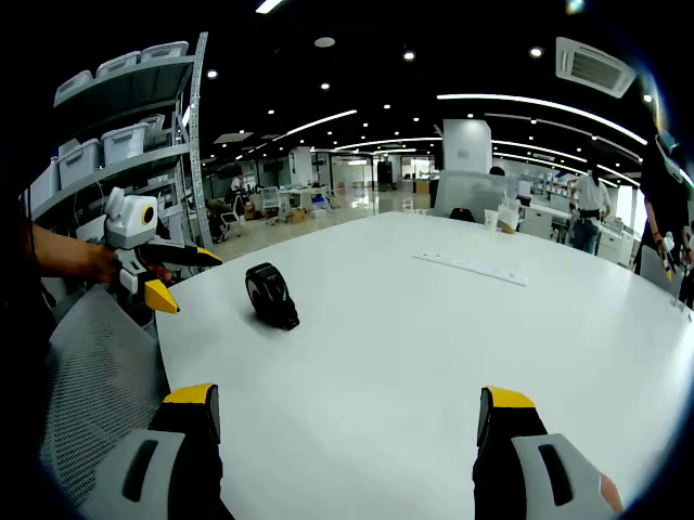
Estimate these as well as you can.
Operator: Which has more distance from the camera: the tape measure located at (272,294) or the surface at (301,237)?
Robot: surface at (301,237)
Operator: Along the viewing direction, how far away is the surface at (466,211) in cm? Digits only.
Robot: 105.2
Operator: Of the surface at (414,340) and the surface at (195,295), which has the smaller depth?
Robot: surface at (414,340)
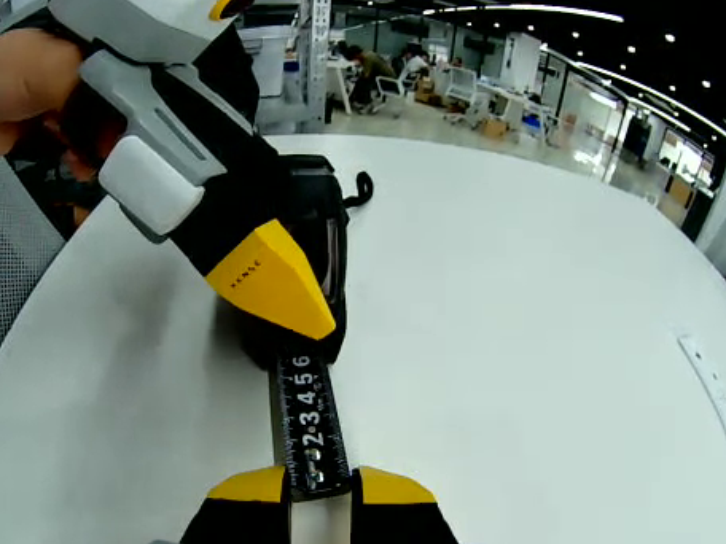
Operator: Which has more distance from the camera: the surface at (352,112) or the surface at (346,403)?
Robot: surface at (352,112)
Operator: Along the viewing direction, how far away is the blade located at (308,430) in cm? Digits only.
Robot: 11.5
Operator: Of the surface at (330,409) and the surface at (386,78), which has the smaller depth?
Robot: surface at (330,409)
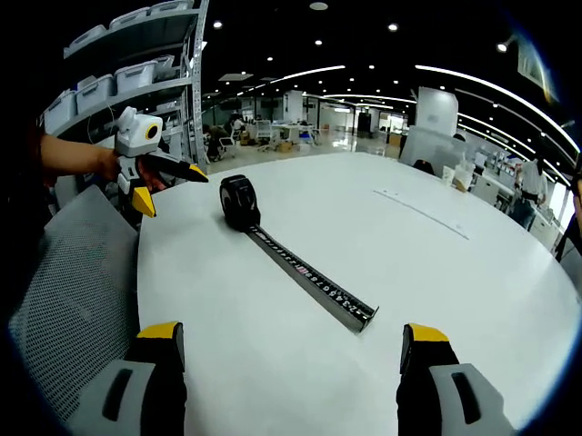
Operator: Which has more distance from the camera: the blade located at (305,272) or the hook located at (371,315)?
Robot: blade
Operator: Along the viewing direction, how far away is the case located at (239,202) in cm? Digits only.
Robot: 30.4
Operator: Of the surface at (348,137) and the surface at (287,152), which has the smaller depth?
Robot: surface at (287,152)
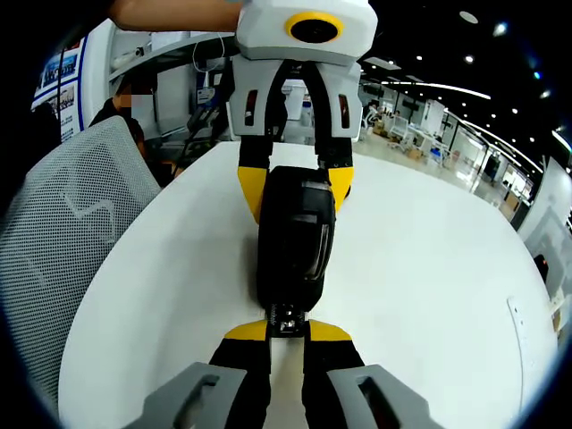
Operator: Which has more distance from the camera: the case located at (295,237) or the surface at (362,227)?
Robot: surface at (362,227)
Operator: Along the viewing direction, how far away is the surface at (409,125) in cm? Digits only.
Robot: 344.8
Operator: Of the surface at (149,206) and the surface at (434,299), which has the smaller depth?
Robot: surface at (434,299)
